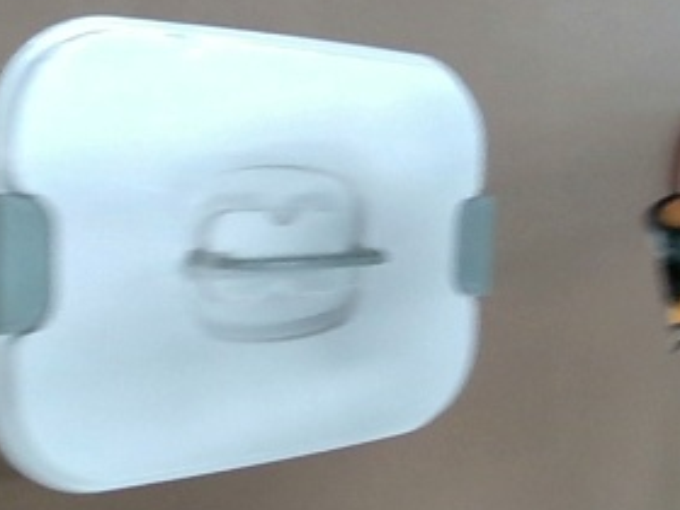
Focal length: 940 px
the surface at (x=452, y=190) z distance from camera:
605 mm.
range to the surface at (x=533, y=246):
899 mm.
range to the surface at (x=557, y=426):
949 mm.
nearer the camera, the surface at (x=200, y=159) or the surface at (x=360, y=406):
The surface at (x=200, y=159).
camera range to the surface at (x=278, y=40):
514 mm.
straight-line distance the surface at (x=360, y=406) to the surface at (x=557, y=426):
431 mm.
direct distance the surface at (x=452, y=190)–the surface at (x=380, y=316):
96 mm.
